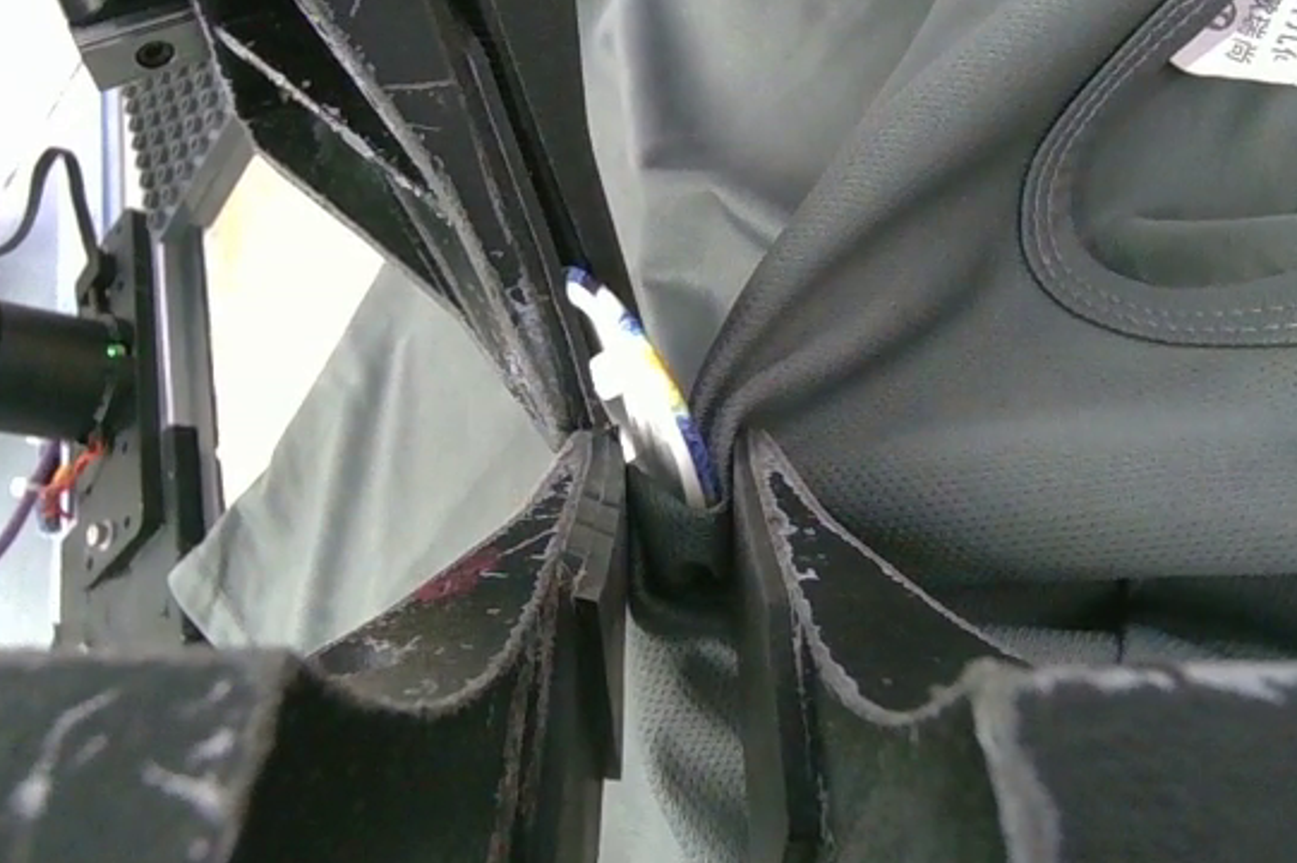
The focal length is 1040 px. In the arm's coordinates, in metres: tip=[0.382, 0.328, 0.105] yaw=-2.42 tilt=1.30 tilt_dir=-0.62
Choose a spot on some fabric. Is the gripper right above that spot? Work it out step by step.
Fabric: pixel (1219, 411)
Where the gripper would land: (950, 519)
Gap right in the image ≈ 0.064 m
Gap up in the image ≈ 0.003 m
Image right, in the arm's axes = (cos(yaw), sin(yaw)) = (cos(-2.42), sin(-2.42)) = (-0.751, -0.661)
Image up, in the arm's axes = (-sin(yaw), cos(yaw)) = (0.661, -0.751)
Move = gap right × image right + gap up × image up = 0.064 × (-0.751, -0.661) + 0.003 × (0.661, -0.751) = (-0.046, -0.045) m
Goal = tip + move = (0.382, 0.328) + (-0.046, -0.045) = (0.336, 0.283) m
Length of the move = √((-0.046)² + (-0.045)²) = 0.064 m
Lined up (within 0.02 m)? 0.064 ≥ 0.02, so no
